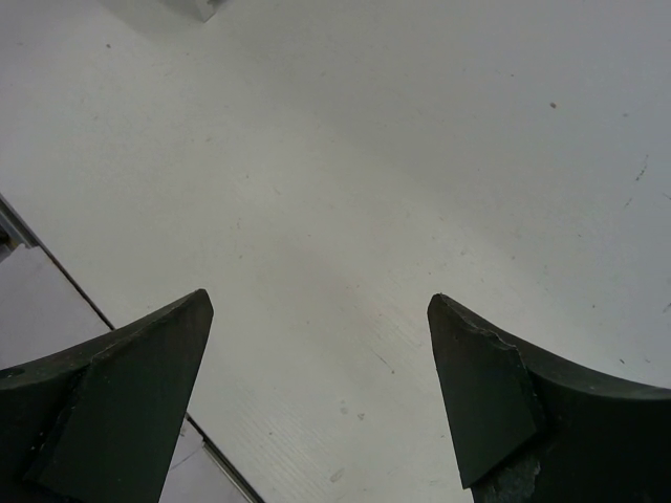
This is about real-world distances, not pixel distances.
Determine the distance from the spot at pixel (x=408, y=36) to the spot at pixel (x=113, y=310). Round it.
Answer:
roughly 44 cm
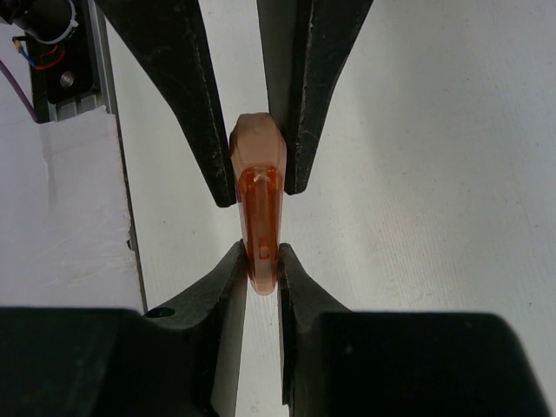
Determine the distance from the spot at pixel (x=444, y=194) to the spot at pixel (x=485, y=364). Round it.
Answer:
roughly 31 cm
